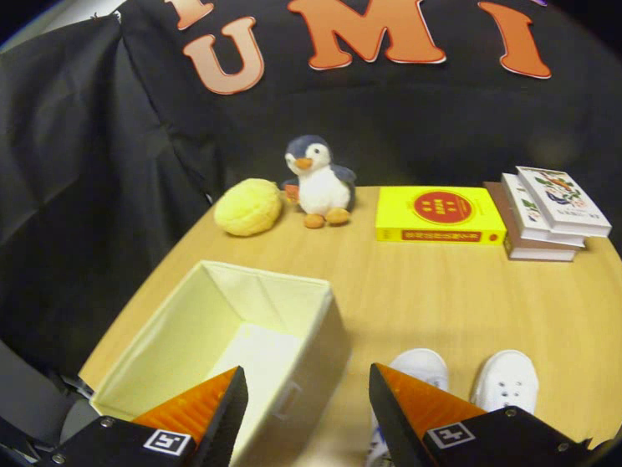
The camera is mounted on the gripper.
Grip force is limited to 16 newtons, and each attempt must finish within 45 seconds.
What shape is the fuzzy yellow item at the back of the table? It is roughly round.
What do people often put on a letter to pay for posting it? A postage stamp
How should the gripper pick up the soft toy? Gently, around its body.
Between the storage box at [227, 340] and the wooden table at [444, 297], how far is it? ~34 centimetres
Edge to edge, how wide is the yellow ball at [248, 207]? Looks like 17 centimetres.
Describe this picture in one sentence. A gripper with orange fingers is over a wooden table holding an open cream bin, white shoes, a penguin toy, a fuzzy yellow item and some books, with a black cloth behind.
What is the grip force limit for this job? 16 newtons
